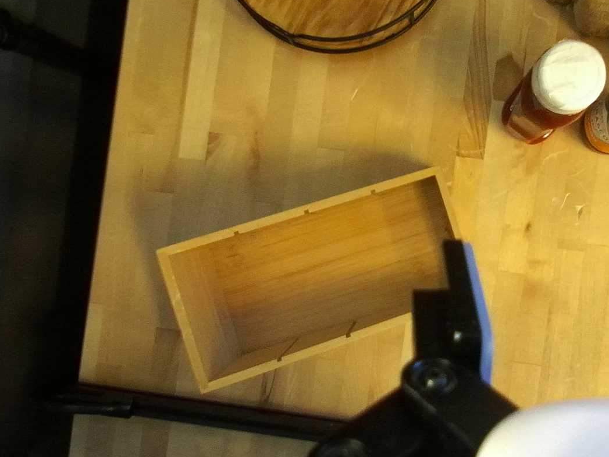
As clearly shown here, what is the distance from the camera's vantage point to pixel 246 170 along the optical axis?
638 millimetres

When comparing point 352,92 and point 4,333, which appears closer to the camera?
point 352,92

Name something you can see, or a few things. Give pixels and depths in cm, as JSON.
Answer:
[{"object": "box", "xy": [314, 275], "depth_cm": 61.9}]

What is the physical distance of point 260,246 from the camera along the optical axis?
0.627m

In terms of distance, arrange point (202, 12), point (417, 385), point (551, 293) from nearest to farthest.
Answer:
point (417, 385), point (551, 293), point (202, 12)

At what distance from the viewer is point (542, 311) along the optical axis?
58.6 centimetres

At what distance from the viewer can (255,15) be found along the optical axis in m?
0.605

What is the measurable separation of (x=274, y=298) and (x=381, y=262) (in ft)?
0.371

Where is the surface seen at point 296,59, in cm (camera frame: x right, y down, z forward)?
(-0.7, -17.3, 62.6)

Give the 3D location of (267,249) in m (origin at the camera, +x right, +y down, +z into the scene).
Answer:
(-0.035, 0.021, 0.626)

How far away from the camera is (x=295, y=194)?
630mm

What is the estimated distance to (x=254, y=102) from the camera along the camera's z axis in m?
0.635

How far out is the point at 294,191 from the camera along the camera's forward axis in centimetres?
63.0

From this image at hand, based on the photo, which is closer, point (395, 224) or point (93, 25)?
point (395, 224)

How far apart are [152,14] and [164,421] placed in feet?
1.367

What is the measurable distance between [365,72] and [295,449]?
1.273 ft

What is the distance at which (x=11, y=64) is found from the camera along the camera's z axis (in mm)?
743

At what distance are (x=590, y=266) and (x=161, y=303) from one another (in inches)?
17.19
